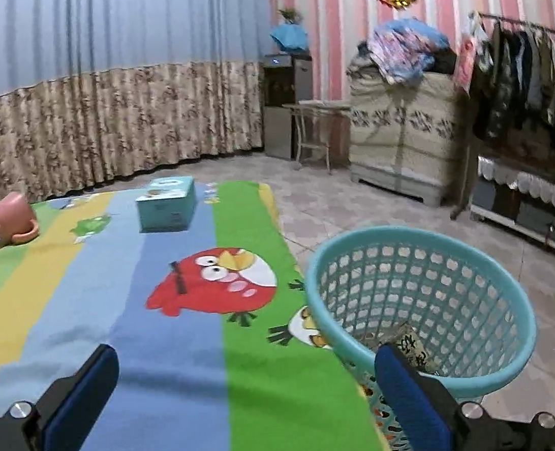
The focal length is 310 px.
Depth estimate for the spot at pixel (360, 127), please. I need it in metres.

2.13 meters

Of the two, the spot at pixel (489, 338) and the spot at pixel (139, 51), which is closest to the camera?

The spot at pixel (489, 338)

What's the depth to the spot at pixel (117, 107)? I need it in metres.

2.16 meters

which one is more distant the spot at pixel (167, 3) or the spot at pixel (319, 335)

The spot at pixel (167, 3)

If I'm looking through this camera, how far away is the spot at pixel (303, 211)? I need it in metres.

1.77 meters

